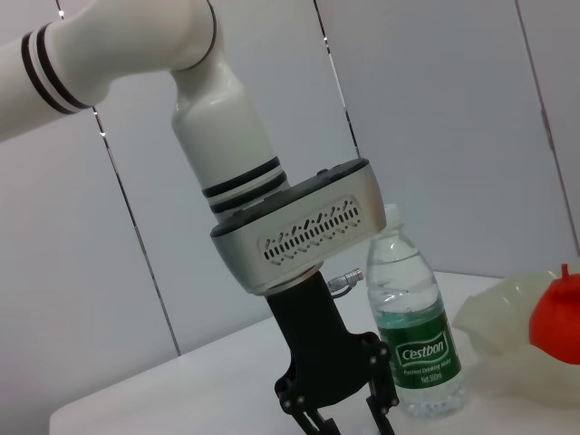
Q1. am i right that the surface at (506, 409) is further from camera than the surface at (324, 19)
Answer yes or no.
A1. no

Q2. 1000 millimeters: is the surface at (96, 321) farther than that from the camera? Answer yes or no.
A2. no

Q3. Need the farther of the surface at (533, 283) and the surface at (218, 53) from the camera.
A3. The surface at (533, 283) is further.

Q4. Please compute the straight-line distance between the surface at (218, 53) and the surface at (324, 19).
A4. Somewhere around 614 millimeters.

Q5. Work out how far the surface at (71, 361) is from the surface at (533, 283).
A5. About 651 millimeters apart.

